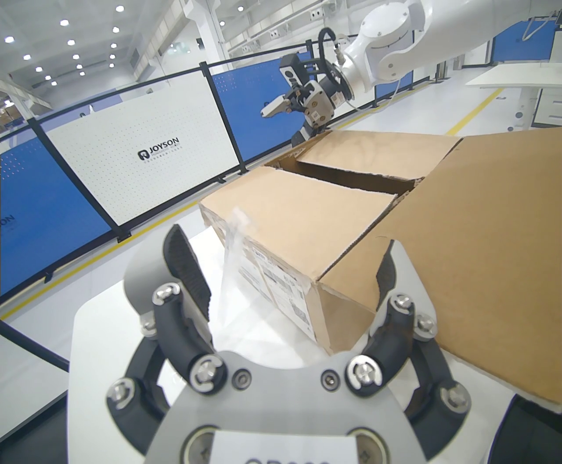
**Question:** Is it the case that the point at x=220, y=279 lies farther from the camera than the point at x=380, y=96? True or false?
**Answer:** False

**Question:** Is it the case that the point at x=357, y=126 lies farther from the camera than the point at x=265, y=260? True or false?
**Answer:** True

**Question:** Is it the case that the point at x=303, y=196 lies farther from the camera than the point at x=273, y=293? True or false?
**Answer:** False

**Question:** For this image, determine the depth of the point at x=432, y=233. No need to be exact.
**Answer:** From the viewpoint of this photo, the point at x=432, y=233 is 139 millimeters away.

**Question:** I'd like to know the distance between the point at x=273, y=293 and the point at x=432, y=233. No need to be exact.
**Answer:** From the point at x=273, y=293 to the point at x=432, y=233 it is 186 millimeters.

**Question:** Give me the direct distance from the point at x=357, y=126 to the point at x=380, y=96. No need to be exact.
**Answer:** The point at x=380, y=96 lies at a distance from the point at x=357, y=126 of about 1412 millimeters.

